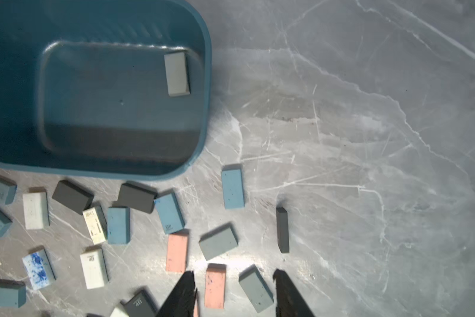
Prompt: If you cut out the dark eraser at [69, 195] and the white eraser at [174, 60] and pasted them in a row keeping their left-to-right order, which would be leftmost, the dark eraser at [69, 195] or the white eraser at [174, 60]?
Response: the dark eraser

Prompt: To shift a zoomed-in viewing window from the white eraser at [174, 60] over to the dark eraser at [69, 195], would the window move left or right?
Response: left

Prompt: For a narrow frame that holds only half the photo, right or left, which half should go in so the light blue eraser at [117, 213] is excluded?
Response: right

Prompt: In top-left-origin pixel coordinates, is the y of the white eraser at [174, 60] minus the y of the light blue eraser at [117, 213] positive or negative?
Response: negative

